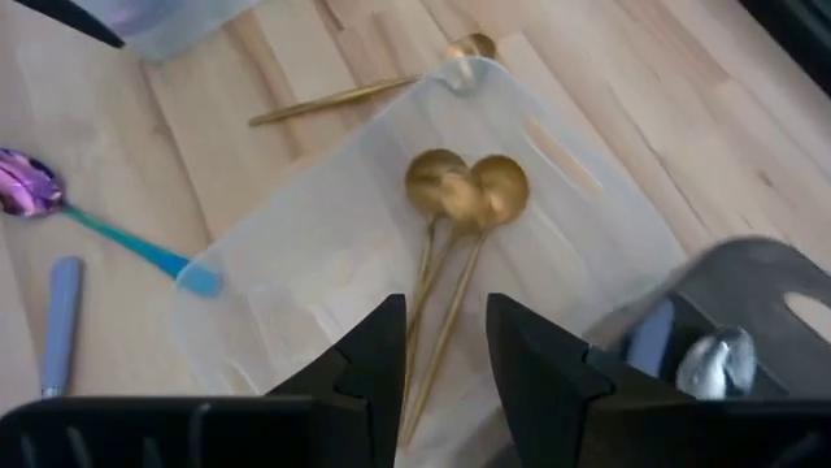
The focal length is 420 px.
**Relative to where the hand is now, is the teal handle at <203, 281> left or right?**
left

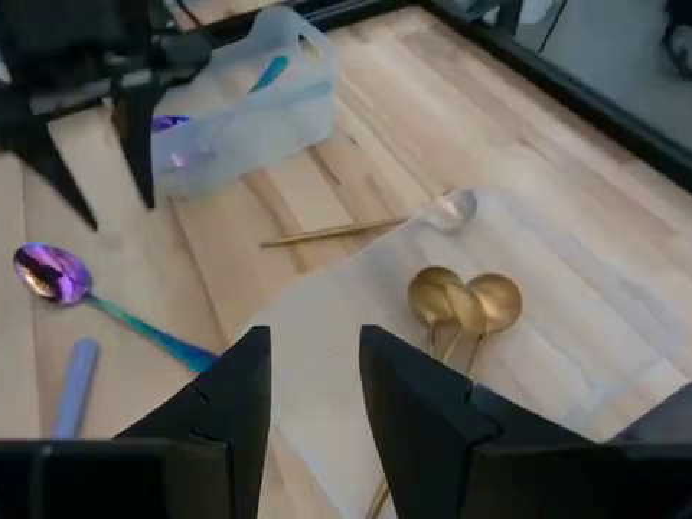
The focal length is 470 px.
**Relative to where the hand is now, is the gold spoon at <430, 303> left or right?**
right

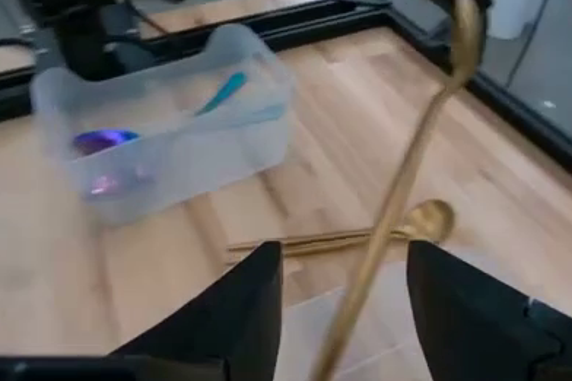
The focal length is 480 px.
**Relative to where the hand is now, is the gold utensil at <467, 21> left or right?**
right

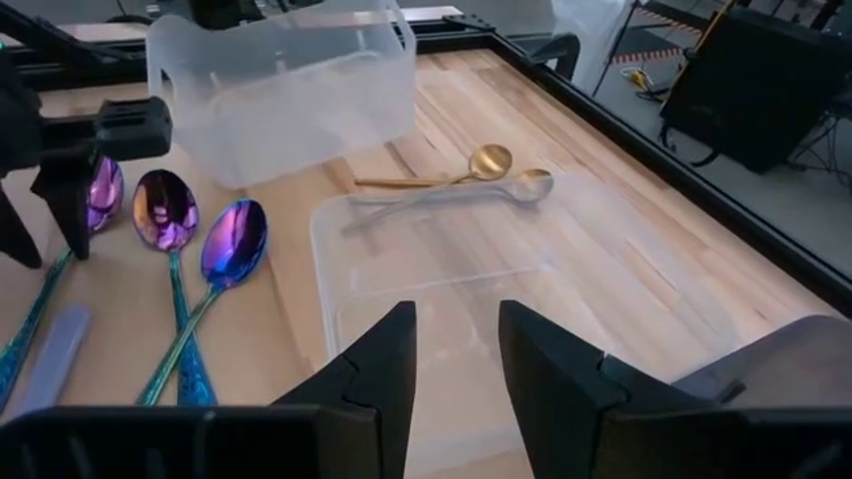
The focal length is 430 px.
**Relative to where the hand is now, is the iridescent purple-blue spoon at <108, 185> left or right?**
left

